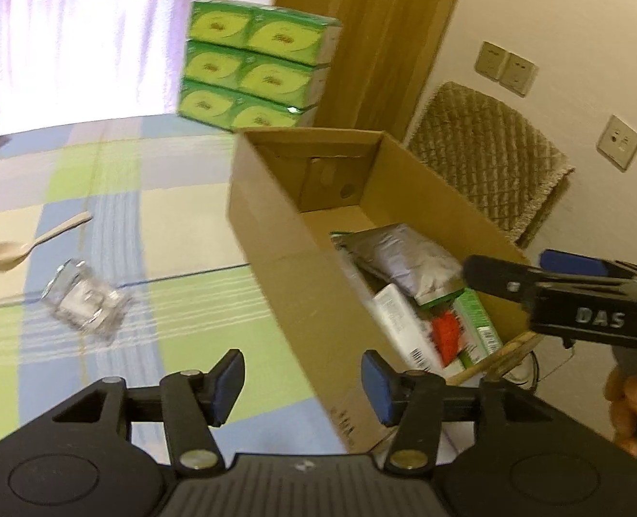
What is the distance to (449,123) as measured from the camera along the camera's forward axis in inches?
32.50

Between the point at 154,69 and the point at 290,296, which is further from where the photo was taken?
the point at 154,69

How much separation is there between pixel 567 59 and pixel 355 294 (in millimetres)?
788

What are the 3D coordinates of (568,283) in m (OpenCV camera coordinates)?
(0.117, 0.011, 0.137)

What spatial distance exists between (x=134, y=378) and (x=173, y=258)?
0.156 meters

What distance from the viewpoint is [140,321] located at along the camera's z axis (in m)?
0.314

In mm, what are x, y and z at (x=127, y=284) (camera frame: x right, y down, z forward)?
(-201, 27, 340)

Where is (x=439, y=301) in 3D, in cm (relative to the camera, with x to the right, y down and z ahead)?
(12.2, 4.2, 34.5)

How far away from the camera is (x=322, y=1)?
0.634 metres

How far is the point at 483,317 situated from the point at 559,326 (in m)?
0.226

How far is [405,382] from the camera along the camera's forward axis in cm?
10.1

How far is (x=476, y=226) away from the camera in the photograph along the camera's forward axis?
37.4 centimetres

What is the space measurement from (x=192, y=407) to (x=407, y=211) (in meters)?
0.432

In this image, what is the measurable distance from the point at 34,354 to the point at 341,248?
37.5cm

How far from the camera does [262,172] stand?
32.3 centimetres

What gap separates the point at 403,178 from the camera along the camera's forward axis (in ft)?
1.522

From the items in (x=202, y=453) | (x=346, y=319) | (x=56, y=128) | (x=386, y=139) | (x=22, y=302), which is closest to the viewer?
(x=202, y=453)

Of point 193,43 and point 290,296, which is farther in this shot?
point 193,43

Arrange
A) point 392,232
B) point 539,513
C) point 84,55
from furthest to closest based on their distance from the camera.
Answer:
point 84,55 → point 392,232 → point 539,513

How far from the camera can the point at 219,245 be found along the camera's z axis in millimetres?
421

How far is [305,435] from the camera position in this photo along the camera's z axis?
0.276 m

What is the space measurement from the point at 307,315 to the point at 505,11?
2.957 ft

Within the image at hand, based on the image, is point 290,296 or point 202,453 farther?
point 290,296
